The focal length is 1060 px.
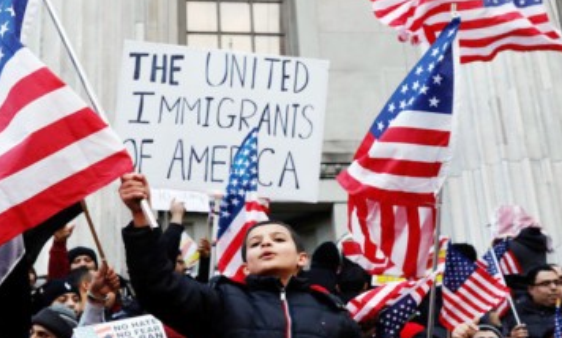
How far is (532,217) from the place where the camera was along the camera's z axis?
11.6m

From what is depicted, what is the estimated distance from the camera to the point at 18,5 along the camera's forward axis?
5.39 metres

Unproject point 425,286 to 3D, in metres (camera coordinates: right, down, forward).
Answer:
(1.05, 0.85, 7.71)

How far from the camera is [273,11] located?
55.6 ft

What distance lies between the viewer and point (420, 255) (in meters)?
6.89

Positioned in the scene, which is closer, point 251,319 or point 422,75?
point 251,319

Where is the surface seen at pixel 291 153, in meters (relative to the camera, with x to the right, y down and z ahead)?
(0.09, -0.13, 9.04)

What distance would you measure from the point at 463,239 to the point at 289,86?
3.96 metres

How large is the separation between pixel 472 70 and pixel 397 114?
6.02 m

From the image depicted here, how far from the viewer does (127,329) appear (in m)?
5.92

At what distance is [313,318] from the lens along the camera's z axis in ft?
14.1

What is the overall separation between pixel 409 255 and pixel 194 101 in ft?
8.98

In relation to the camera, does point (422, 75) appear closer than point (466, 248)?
Yes

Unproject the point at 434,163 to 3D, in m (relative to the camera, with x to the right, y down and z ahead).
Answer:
(0.97, -0.03, 6.71)

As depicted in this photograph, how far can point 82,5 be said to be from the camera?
451 inches

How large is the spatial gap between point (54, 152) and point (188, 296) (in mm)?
1186

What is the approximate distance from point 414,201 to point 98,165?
2.55m

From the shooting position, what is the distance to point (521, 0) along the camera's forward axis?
31.3ft

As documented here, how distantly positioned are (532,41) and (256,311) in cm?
589

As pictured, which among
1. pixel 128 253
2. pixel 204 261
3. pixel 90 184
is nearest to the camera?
pixel 128 253

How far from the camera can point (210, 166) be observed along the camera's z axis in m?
8.84

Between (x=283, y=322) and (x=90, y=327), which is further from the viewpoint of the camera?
(x=90, y=327)

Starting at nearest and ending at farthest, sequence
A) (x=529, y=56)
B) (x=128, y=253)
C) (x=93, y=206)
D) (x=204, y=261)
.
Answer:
(x=128, y=253)
(x=204, y=261)
(x=93, y=206)
(x=529, y=56)
